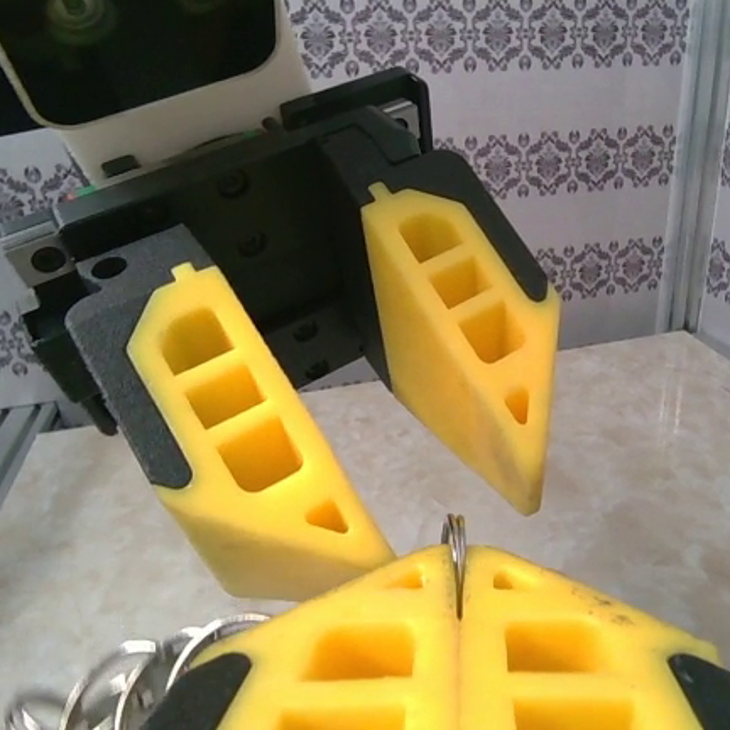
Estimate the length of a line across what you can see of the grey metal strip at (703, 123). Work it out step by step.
Actual size: about 4.9 cm
Edge pixels: (682, 121), (726, 127)
Size in the image = sqrt((726 - 682)^2 + (127 - 121)^2) = 44 px
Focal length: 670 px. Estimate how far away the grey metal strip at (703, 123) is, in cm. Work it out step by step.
Distance = focal length * actual size / size in the image = 670 * 4.9 / 44 = 74.6 cm
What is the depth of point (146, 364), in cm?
10.7
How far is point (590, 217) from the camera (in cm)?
78.2
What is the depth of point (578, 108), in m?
0.726
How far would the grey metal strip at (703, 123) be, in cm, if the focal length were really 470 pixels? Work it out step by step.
Distance = focal length * actual size / size in the image = 470 * 4.9 / 44 = 52.3 cm
